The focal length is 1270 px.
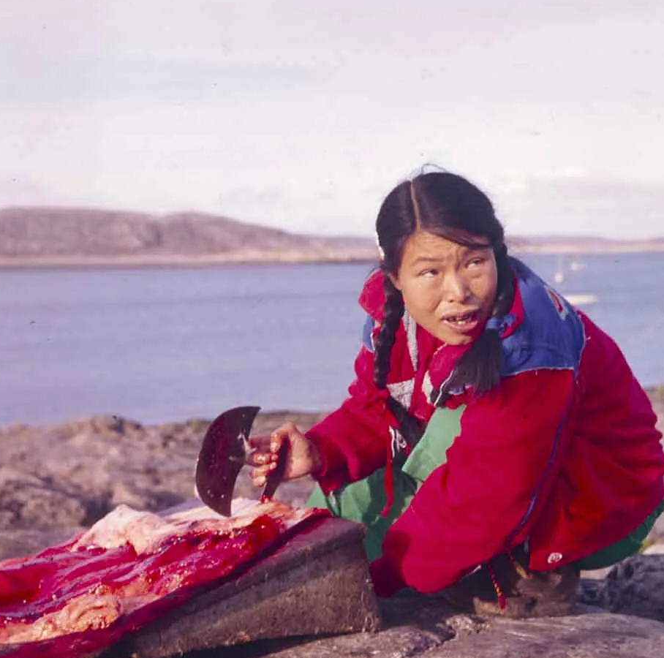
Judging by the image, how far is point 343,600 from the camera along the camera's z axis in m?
3.68

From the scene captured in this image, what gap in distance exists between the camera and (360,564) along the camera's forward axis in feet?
12.3

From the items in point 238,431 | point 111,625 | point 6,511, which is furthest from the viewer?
point 6,511

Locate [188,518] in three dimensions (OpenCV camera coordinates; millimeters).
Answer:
(-459, 606, 4072)

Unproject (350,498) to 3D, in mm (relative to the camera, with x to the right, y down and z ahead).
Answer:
(63, 575, 4315)

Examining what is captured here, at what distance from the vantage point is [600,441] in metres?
3.97

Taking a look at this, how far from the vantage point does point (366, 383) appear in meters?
4.25

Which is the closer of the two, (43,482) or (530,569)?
(530,569)

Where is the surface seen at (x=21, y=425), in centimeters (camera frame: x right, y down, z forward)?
(-282, 88, 1166)

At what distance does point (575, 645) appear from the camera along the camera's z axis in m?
3.64

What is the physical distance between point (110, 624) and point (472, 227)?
150 centimetres

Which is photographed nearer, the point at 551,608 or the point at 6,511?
the point at 551,608

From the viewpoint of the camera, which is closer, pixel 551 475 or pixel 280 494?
pixel 551 475

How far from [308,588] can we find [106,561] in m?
0.64

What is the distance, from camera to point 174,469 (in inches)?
338

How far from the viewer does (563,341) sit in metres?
3.72

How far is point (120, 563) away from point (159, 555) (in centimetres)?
17

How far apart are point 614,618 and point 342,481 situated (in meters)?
1.00

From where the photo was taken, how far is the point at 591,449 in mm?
3894

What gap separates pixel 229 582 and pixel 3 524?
379cm

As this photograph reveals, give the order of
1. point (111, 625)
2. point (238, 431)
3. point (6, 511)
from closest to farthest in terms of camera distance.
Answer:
point (111, 625) → point (238, 431) → point (6, 511)

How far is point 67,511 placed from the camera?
701 cm

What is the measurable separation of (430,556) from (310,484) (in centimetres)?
472
